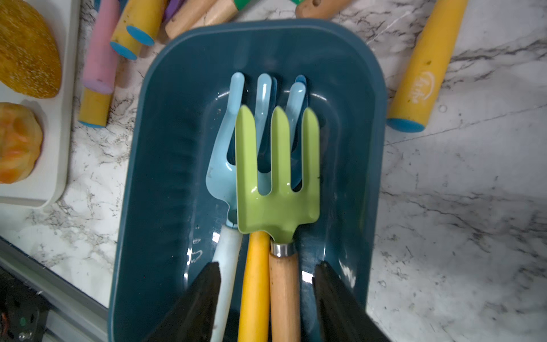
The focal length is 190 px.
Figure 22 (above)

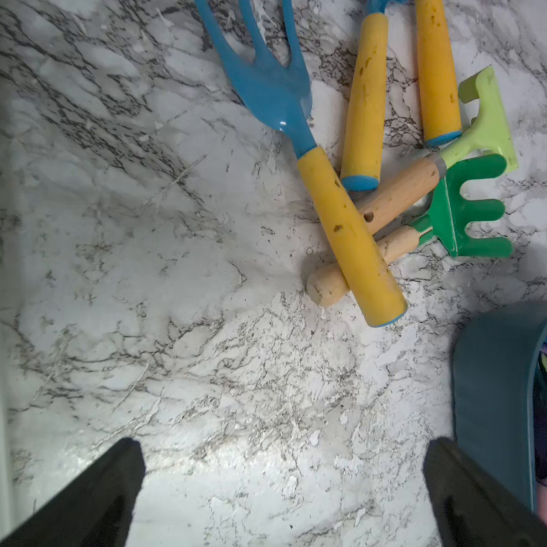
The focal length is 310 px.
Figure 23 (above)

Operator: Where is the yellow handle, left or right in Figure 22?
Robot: Right
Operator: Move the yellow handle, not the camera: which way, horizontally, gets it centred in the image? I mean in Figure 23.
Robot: Left
